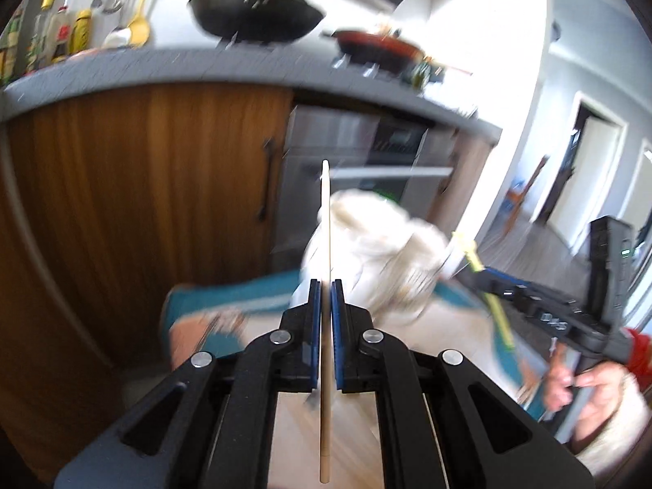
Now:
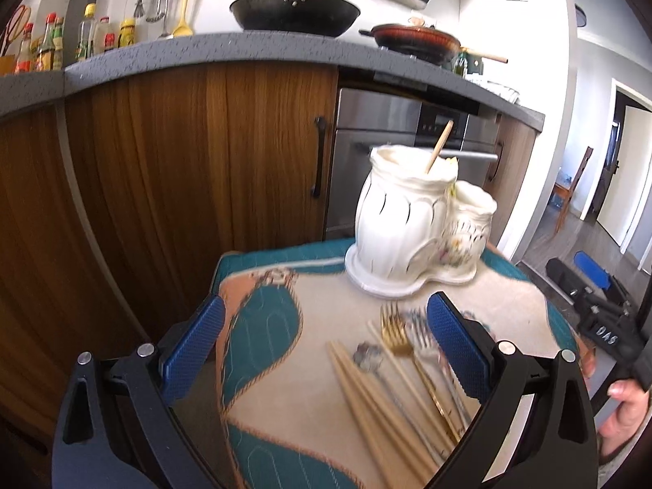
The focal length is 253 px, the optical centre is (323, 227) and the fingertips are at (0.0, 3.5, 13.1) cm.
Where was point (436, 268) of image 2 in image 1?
[385, 310]
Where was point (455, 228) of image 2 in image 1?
[406, 277]
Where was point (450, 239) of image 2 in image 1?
[400, 288]
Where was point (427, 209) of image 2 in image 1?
[379, 268]
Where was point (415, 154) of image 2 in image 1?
[367, 204]
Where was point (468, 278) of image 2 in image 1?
[417, 314]
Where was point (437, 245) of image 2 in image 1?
[387, 295]
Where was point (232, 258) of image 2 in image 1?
[181, 296]
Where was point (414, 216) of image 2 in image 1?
[366, 274]
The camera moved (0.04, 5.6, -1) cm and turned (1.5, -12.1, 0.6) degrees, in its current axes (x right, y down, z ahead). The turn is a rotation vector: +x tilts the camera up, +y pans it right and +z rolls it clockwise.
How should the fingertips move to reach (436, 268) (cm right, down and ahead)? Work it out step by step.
Match in image 1: (385, 310)
Lens distortion: small
Corrected for the turn = (385, 310) rotated by (-1.5, 12.1, -0.6) degrees = (448, 323)
Disparity in y = 323 - 268 = 55 px
Pixels from centre = 323 - 227 = 96 px
Depth = (focal length × move down - pixels from centre × move ahead) / disparity = (253 × 5.6 - 96 × (-1)) / 55 = (1416.8 - (-96)) / 55 = 1512.8 / 55 = 27.5 cm
Right of the camera ≈ 13.5 cm
Down from the camera ≈ 4.9 cm
Offset = (right, down, depth) - fingertips = (13.5, 4.9, 27.5) - (0.0, 3.5, 13.1) = (13.5, 1.4, 14.4) cm
Between the fingers? no
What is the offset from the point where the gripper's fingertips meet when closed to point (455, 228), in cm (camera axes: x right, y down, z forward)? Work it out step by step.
Match in image 1: (406, 277)
Lens distortion: large, but it has little effect on this depth
Corrected for the turn = (406, 277) rotated by (-1.5, 12.1, -0.6) degrees = (472, 288)
Disparity in y = 288 - 228 = 60 px
Pixels from centre = 288 - 227 = 61 px
Depth = (focal length × move down - pixels from centre × move ahead) / disparity = (253 × 5.6 - 61 × (-1)) / 60 = (1416.8 - (-61)) / 60 = 1477.8 / 60 = 24.6 cm
Right of the camera ≈ 14.2 cm
Down from the camera ≈ 0.1 cm
Offset = (right, down, depth) - fingertips = (14.2, 0.1, 24.6) - (0.0, 3.5, 13.1) = (14.2, -3.4, 11.5) cm
Between the fingers? no
